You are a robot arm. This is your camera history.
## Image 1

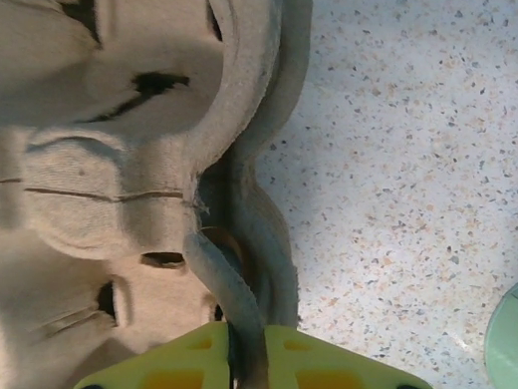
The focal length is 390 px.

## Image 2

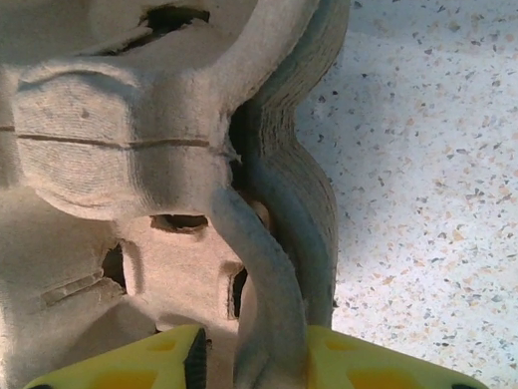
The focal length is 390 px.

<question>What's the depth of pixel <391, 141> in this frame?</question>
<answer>0.181m, roughly.</answer>
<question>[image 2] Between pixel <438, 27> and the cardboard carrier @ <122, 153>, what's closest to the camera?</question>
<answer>The cardboard carrier @ <122, 153> is the nearer one.</answer>
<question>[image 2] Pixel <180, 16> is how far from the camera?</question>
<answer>0.114m, roughly.</answer>
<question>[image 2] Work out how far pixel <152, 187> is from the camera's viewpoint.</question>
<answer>0.082m from the camera.</answer>
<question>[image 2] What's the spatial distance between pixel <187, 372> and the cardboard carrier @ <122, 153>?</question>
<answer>I'd say 0.045m.</answer>
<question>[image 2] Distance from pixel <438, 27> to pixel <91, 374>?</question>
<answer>About 0.177m, straight-line.</answer>
